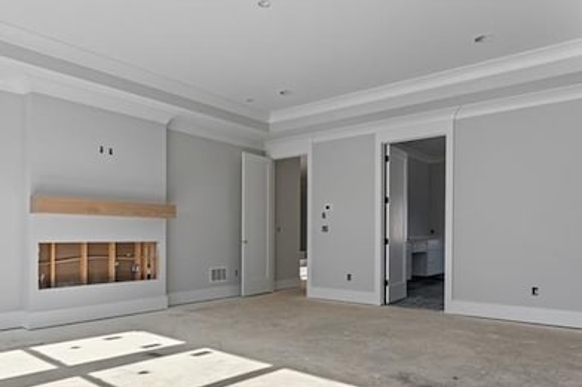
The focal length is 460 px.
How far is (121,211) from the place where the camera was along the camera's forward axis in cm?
568

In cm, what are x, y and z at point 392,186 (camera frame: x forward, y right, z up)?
(758, 156, 9)

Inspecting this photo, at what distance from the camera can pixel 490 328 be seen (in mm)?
5454

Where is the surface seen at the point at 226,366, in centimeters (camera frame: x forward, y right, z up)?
(356, -52, -139)

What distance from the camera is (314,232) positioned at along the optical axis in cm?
791

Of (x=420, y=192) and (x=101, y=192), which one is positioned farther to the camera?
(x=420, y=192)

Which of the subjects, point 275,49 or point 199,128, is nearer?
point 275,49

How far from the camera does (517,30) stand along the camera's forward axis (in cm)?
485

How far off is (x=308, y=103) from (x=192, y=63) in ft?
7.37

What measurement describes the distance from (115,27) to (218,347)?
3.17 metres

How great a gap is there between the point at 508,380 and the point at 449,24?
10.3ft

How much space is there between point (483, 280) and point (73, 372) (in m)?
5.11

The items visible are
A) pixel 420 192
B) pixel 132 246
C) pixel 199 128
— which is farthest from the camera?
pixel 420 192

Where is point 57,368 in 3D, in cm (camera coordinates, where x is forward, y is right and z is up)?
(337, -186, -138)

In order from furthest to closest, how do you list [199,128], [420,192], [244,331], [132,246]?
[420,192]
[199,128]
[132,246]
[244,331]

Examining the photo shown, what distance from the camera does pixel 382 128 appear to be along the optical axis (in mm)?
7296

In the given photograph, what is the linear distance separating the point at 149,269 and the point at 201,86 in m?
2.61

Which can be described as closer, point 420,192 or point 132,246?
point 132,246

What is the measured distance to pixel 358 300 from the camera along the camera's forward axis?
7262mm

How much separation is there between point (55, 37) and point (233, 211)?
406 centimetres

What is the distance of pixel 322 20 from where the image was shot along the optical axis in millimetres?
4444

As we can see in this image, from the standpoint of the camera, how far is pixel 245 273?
784 cm

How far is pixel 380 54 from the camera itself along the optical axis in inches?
210
